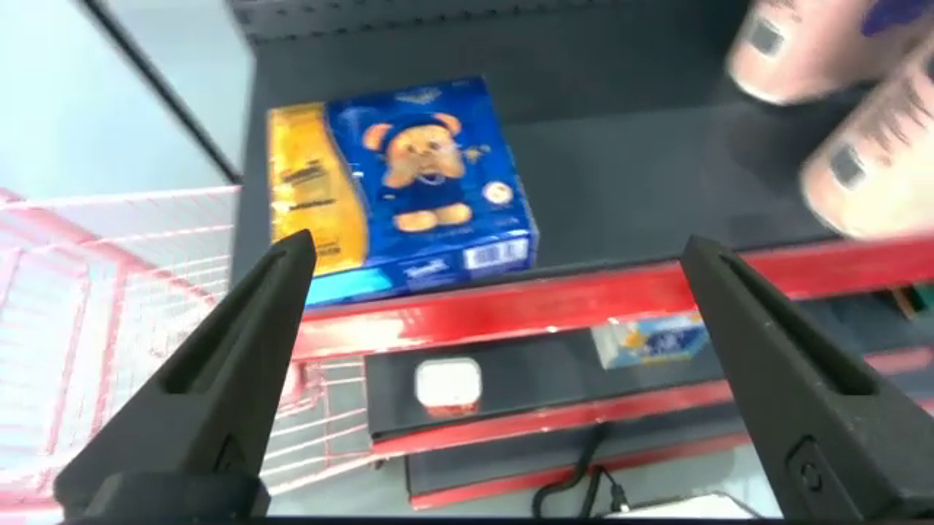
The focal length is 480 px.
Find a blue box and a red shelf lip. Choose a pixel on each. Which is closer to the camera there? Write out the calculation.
Blue box: at (394, 177), depth ≈ 29.8 cm
Red shelf lip: at (841, 267), depth ≈ 33.5 cm
Compare the depths: 29.8 < 33.5
Closer to the camera: blue box
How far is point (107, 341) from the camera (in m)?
0.725
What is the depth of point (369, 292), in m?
0.302
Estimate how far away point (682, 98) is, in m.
0.391
